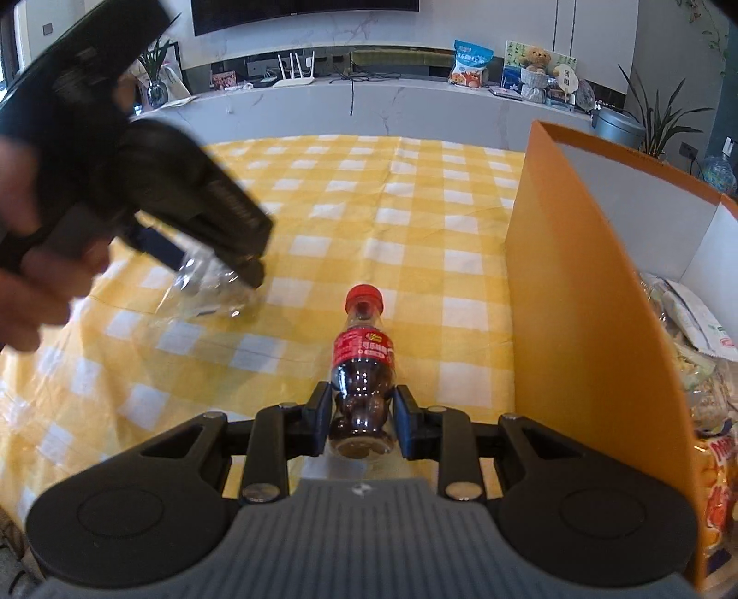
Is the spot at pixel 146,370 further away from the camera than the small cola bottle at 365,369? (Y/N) Y
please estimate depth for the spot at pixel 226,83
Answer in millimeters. ~1585 millimeters
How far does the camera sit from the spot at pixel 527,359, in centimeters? ~16.1 centimeters
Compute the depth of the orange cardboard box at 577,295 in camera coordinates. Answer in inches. ~4.5 inches
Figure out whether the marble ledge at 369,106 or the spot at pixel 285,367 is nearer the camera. the spot at pixel 285,367
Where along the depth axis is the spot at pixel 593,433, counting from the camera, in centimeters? ~8.3 centimeters
